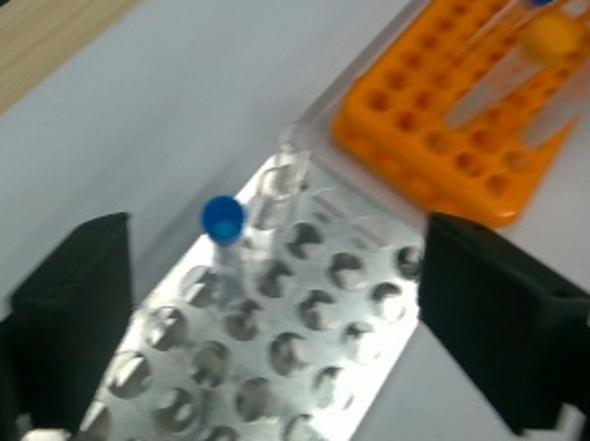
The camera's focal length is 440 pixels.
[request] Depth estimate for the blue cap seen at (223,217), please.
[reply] 16 centimetres
